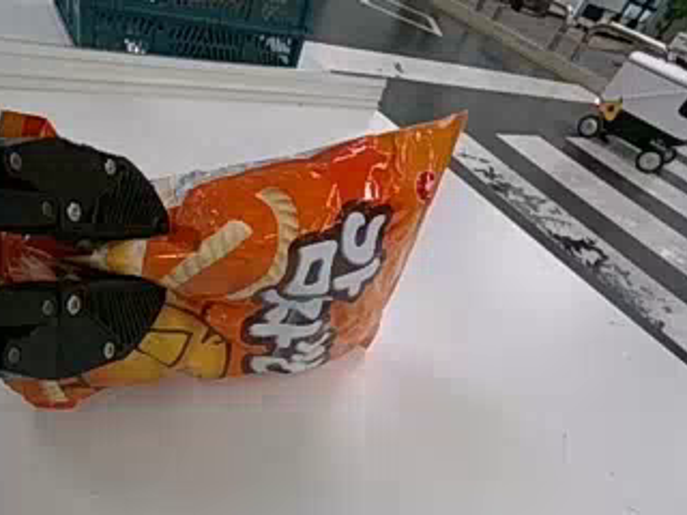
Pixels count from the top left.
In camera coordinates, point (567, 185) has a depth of 3.08 m.
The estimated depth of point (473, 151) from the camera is 2.99 m.
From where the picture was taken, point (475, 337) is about 0.39 m away.
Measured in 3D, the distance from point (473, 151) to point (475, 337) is 2.79 m.
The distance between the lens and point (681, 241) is 2.98 m.
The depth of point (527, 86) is 5.02 m.
